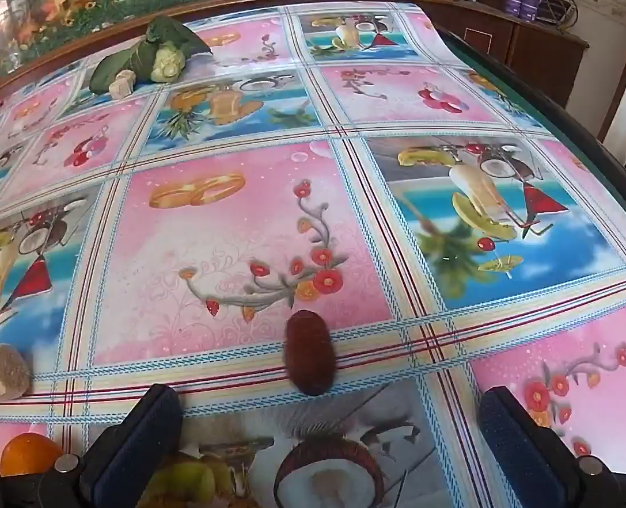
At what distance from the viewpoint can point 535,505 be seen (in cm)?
5.7

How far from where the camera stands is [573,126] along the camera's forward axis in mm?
234

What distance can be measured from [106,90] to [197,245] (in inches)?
12.22

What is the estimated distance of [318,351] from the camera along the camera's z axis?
0.377 ft

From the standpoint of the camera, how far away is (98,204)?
0.185m

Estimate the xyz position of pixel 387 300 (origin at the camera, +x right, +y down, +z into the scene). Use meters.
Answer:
(0.029, 0.018, 0.137)

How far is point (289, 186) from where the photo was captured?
0.607 feet

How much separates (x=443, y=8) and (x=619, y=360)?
131.6 cm

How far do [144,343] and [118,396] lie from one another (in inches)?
0.96

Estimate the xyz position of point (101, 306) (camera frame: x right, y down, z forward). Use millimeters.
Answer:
(-96, 21, 138)

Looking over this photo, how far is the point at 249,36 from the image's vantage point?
0.370 meters

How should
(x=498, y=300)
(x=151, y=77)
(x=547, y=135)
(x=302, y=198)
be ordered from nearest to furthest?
1. (x=498, y=300)
2. (x=302, y=198)
3. (x=547, y=135)
4. (x=151, y=77)

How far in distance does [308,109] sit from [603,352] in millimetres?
241

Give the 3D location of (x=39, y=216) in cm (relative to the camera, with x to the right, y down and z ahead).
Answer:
(-18.3, -3.0, 18.4)

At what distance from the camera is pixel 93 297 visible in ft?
0.463

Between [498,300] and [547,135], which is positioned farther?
[547,135]

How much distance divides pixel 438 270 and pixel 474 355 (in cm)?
4.2

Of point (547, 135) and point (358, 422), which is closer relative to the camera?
point (358, 422)

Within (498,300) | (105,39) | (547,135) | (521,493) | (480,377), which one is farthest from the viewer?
(105,39)

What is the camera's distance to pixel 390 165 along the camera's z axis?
197 millimetres

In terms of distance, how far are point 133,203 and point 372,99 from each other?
19.2 cm

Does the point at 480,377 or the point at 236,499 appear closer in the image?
the point at 236,499

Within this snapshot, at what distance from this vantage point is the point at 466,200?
0.177m
